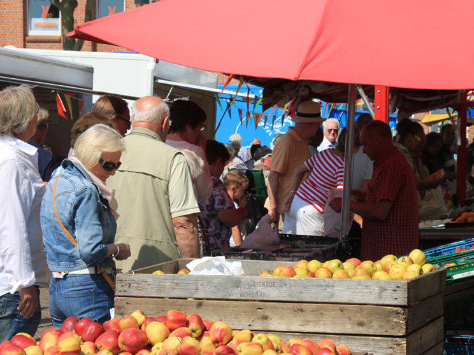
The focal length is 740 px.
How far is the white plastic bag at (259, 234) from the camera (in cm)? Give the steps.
Edge pixels: (240, 247), (276, 231)
Physical size ≈ 30.2 cm
Size in the image = √((276 - 240)² + (247 - 231)²) = 39 px
Depth = focal length · physical size / size in the image = 740 · 30.2 / 39 = 573.0 cm
